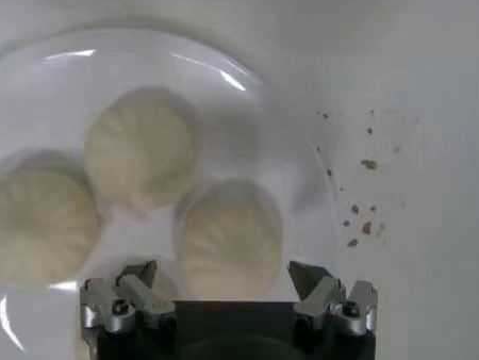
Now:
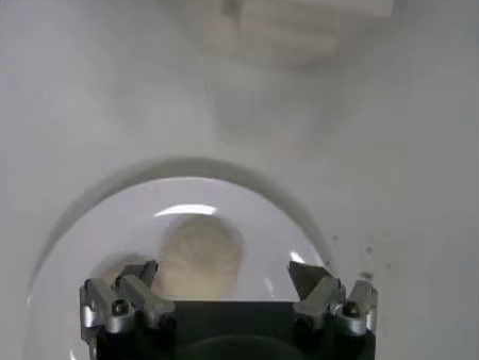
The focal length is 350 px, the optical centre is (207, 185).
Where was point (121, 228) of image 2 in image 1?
[17, 116]
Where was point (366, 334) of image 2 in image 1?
on the gripper
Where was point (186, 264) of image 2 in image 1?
[120, 165]
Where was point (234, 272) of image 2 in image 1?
[188, 172]
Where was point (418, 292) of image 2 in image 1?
[430, 187]
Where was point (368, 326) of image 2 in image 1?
on the gripper
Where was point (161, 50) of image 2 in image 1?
out of view
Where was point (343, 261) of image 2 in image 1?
[333, 152]
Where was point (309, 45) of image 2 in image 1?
out of view
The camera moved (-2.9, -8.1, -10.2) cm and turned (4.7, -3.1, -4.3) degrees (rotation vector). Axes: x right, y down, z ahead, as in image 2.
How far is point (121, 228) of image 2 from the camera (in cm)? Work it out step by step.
In image 1: (17, 116)
Lens distortion: small
With the camera's turn undone = (17, 116) rotated by (-4.7, 3.1, 4.3) degrees = (48, 134)
Shift in y = 134 − 228 = -94 px
Pixels from centre = 134 − 185 = -51 px
Depth = (focal length × move down − pixels from centre × move ahead) ÷ shift = (350 × (-8.1) − (-51) × (-10.2)) ÷ (-94) = (-2835 − 520.2) ÷ (-94) = -3355.2 ÷ (-94) = 35.7 cm
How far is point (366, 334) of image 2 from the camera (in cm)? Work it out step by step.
In image 1: it moves with the camera, so can't triangulate
Depth by eye ≈ 14.5 cm
